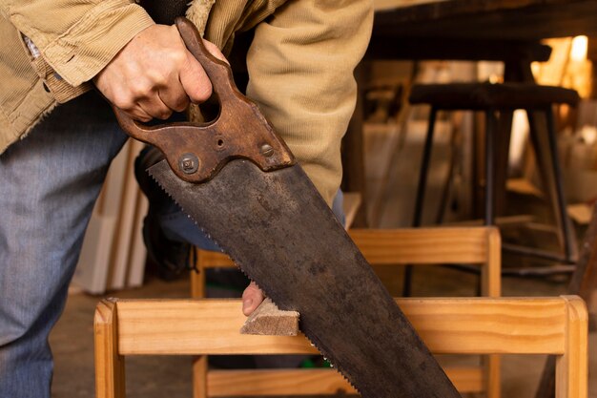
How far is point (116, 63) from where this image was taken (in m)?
1.06

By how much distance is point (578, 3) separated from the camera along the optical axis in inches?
80.2

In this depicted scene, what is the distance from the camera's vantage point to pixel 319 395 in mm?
2248

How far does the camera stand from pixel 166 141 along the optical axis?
1.06 m

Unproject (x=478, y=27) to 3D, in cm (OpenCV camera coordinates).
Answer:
(56, -53, 256)

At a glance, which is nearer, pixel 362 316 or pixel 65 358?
pixel 362 316

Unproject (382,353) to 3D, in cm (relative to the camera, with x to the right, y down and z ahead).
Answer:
(11, 20, 108)

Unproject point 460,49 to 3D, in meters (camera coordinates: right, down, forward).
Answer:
(0.63, -0.58, 3.21)

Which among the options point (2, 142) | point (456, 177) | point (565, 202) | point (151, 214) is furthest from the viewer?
point (456, 177)

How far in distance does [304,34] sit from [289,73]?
60 millimetres

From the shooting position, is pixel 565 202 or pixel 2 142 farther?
pixel 565 202

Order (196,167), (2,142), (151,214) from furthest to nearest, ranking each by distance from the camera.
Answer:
1. (151,214)
2. (2,142)
3. (196,167)

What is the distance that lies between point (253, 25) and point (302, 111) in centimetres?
19

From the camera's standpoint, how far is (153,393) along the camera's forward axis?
7.40 ft

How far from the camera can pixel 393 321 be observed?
41.9 inches

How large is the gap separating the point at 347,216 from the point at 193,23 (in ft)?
2.58

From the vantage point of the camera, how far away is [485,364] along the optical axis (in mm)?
1817

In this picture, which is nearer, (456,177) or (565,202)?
(565,202)

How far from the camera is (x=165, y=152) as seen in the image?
1067mm

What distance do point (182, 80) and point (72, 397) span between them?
1.44 m

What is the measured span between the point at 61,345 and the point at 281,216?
1.79 m

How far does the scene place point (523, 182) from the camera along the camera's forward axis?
5.95 m

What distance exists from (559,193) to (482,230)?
54.8 inches
